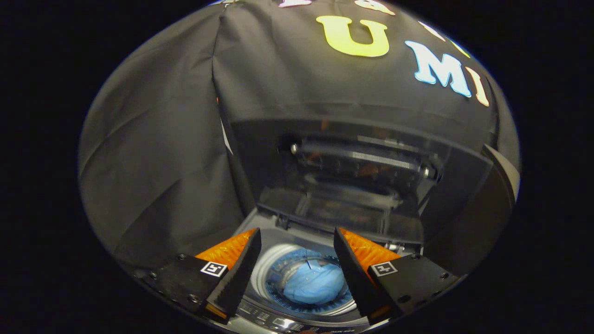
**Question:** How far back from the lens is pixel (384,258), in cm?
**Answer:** 7.6 centimeters

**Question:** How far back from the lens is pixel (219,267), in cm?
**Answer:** 6.0 centimeters

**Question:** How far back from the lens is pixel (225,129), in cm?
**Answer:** 59.3 centimeters

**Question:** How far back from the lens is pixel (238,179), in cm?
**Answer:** 67.4 centimeters

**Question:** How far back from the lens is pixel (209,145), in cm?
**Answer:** 53.3 centimeters

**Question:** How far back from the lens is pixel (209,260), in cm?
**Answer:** 6.9 centimeters

